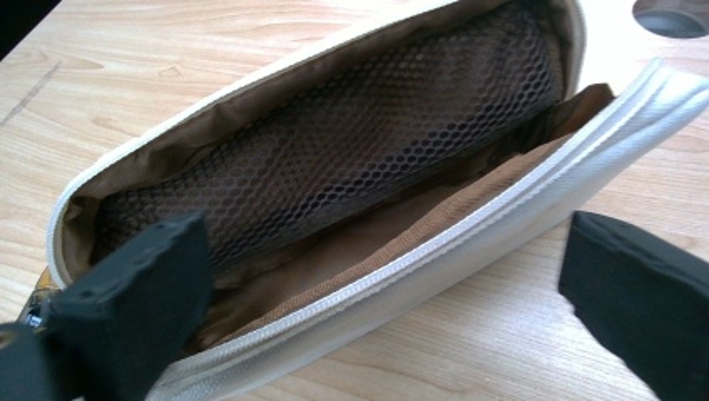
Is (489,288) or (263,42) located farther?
(263,42)

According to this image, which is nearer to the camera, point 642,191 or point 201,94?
point 642,191

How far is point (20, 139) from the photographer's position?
290mm

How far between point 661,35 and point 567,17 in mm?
150

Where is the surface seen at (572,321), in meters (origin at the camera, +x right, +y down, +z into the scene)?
(0.098, 0.054, 0.161)

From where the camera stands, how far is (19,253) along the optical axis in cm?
23.6

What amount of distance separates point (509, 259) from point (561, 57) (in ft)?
0.30

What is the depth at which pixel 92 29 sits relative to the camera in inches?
13.69

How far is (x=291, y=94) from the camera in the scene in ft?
0.39

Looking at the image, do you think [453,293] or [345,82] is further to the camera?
[453,293]

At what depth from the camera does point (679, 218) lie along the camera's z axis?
17.3cm

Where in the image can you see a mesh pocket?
(351,126)

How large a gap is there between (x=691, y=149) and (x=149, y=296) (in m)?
0.25

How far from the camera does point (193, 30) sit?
1.037 feet

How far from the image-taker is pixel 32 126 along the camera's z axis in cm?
29.5

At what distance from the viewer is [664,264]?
6.4 cm

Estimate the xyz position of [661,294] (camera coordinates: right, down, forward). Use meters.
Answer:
(0.055, 0.017, 0.064)
